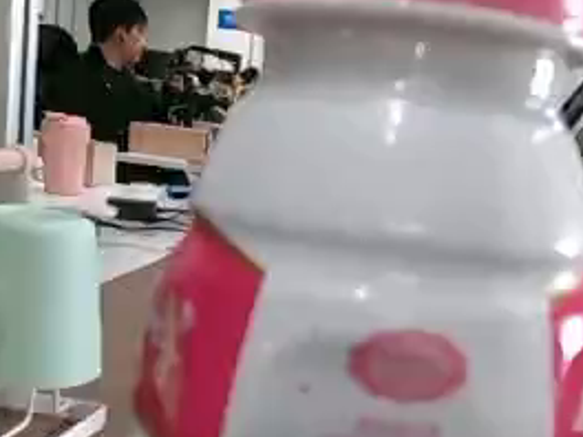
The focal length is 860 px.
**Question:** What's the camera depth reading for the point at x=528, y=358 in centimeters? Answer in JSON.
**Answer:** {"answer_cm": 8.3}

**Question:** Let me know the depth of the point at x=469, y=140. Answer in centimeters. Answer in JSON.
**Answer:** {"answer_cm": 8.7}

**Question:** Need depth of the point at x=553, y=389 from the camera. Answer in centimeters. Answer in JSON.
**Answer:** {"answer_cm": 8.3}

